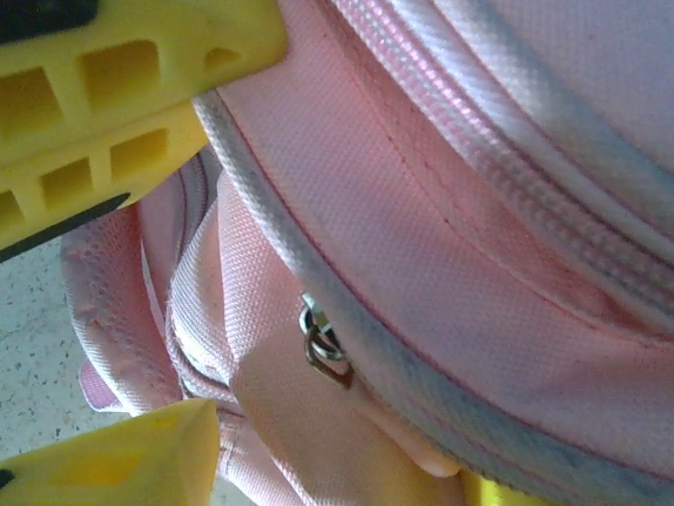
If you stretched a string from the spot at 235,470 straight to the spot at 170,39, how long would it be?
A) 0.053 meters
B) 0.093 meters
B) 0.093 meters
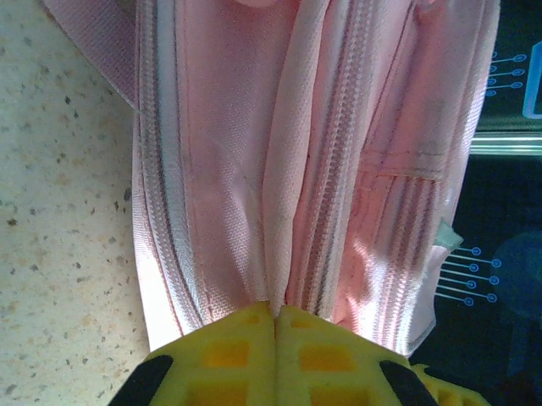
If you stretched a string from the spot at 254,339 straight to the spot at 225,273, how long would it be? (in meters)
0.028 meters
